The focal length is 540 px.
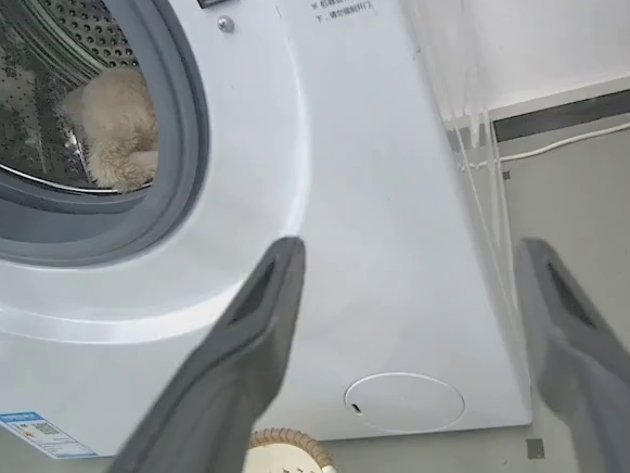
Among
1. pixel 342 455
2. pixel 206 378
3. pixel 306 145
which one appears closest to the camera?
pixel 206 378

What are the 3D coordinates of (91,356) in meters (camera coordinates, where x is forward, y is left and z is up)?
(0.564, 0.221, -0.120)

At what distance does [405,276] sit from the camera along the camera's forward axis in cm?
40.7

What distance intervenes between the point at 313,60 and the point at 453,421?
0.400 m

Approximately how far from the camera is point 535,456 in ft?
1.718

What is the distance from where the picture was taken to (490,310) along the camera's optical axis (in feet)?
1.370

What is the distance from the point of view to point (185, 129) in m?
0.383

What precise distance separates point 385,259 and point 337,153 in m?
0.096

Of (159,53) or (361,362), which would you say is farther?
(361,362)

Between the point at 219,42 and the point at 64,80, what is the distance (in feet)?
1.352

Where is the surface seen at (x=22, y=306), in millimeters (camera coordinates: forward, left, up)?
(561, 283, -69)

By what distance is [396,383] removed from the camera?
507 millimetres

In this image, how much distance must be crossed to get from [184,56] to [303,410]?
1.215 feet

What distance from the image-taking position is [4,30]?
25.18 inches

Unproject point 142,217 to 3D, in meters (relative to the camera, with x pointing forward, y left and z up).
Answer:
(0.445, 0.134, 0.015)

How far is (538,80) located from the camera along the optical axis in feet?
2.726

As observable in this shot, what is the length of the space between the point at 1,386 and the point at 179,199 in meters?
0.386

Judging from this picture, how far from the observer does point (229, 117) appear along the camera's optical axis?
373 millimetres

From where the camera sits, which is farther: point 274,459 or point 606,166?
point 606,166

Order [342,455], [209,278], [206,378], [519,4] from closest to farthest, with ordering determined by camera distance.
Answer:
[206,378]
[209,278]
[342,455]
[519,4]

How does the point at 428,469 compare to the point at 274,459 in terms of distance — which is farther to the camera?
the point at 428,469

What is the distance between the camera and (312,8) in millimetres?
292

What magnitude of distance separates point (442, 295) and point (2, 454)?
31.42 inches
